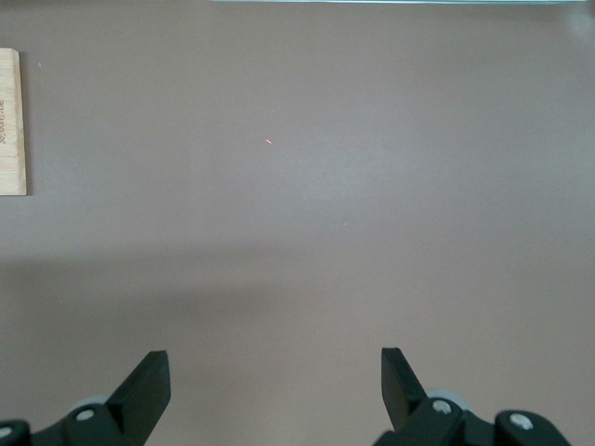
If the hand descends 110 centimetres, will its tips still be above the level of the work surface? no
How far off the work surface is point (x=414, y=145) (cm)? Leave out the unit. 0.0
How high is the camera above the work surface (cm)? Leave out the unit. 62.8
